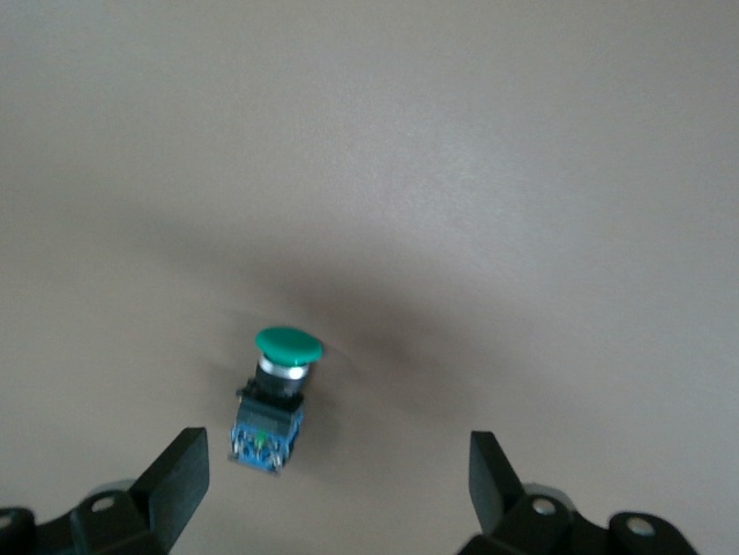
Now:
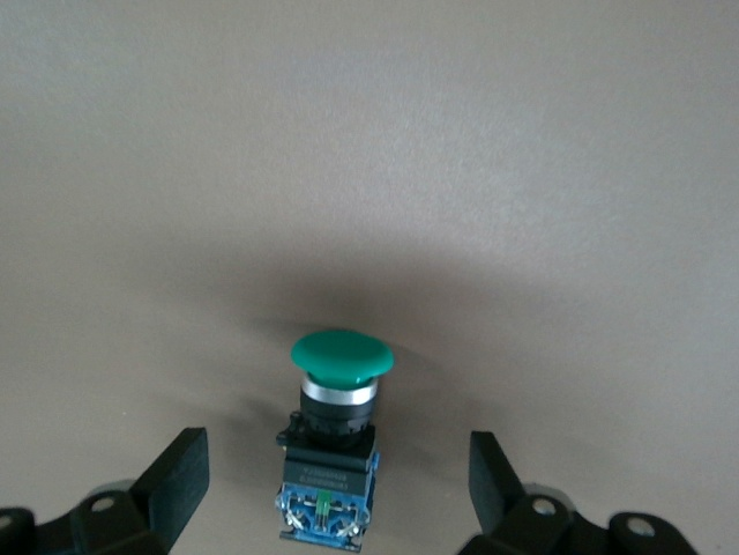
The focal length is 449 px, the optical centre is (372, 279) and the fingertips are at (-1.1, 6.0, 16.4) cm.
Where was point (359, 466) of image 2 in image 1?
[287, 418]
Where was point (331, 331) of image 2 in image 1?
[285, 327]
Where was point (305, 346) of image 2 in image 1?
[265, 335]
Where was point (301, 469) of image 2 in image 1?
[249, 414]
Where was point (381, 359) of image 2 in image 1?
[314, 350]
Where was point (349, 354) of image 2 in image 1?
[293, 345]
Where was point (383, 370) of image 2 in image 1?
[314, 358]
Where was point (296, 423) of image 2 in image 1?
[250, 386]
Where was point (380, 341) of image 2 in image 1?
[316, 339]
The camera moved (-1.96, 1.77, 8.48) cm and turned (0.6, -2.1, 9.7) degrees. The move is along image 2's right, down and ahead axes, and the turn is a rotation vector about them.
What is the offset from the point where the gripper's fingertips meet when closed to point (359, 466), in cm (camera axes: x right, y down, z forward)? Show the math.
Match in image 1: (287, 418)
Lens distortion: small
With the camera's turn undone = (287, 418) rotated by (-0.6, 2.1, -9.7) degrees = (329, 433)
Disparity in y = 433 - 466 = -33 px
Pixels from centre = 433 - 279 = 154 px
Depth = (focal length * move down - pixels from centre * move ahead) / disparity = (449 * 1.77 - 154 * 8.48) / (-33) = (794.73 - 1305.92) / (-33) = -511.19 / (-33) = 15.5 cm
Right of the camera = (x - centre x) * depth / focal length = (359 - 372) * 15.5 / 449 = -0.4 cm
Down from the camera = (y - centre y) * depth / focal length = (466 - 279) * 15.5 / 449 = 6.5 cm
Offset = (right, down, depth) - fingertips = (-0.4, 6.5, 15.5) - (-1.1, 6.0, 16.4) = (0.7, 0.5, -0.9) cm
Between the fingers? yes
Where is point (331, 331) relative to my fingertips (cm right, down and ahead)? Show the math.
Match in image 1: (285, 327)
Lens distortion: small
With the camera's turn undone = (285, 327) rotated by (-0.6, 2.1, -9.7) degrees = (311, 344)
Disparity in x = 311 - 331 = -20 px
Pixels from centre = 311 - 372 = -61 px
Depth = (focal length * move right - pixels from centre * move ahead) / disparity = (449 * (-1.96) - (-61) * 8.48) / (-20) = (-880.04 - (-517.28)) / (-20) = -362.76 / (-20) = 18.1 cm
Right of the camera = (x - centre x) * depth / focal length = (331 - 372) * 18.1 / 449 = -1.7 cm
Down from the camera = (y - centre y) * depth / focal length = (331 - 279) * 18.1 / 449 = 2.1 cm
Offset = (right, down, depth) - fingertips = (-1.7, 2.1, 18.1) - (-1.1, 6.0, 16.4) = (-0.6, -3.9, 1.7) cm
Between the fingers? no
